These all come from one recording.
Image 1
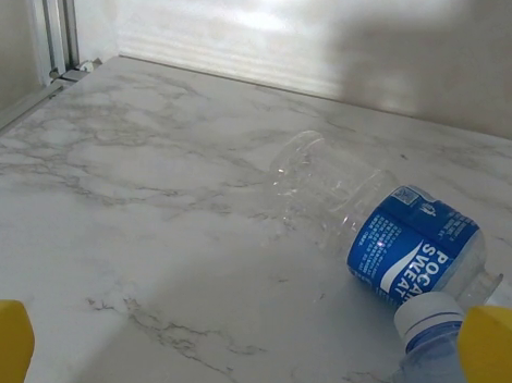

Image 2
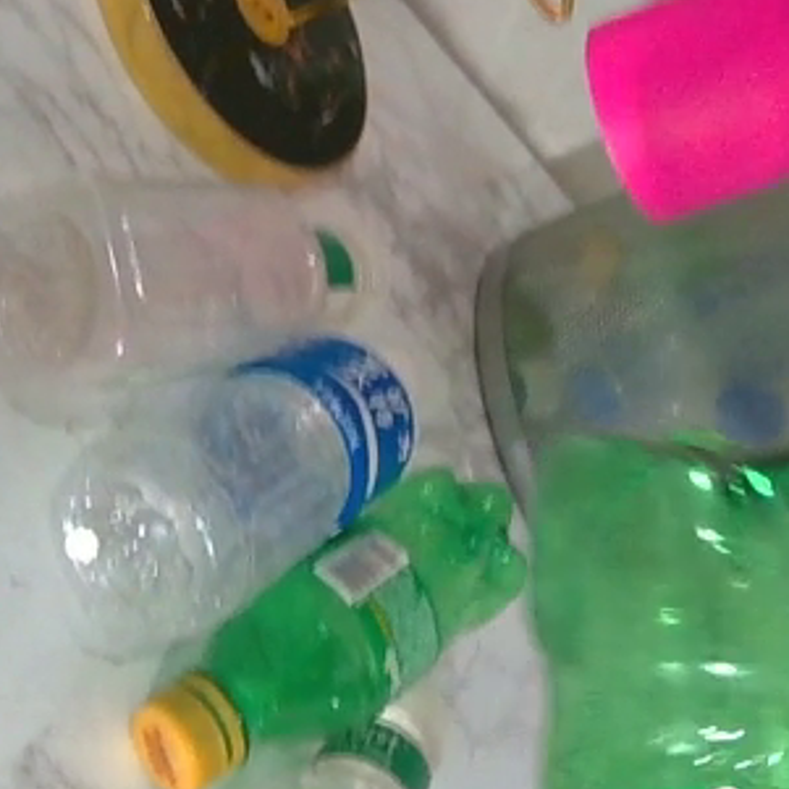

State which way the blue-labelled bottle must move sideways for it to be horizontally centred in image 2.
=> Right.
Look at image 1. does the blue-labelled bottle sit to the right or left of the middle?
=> Right.
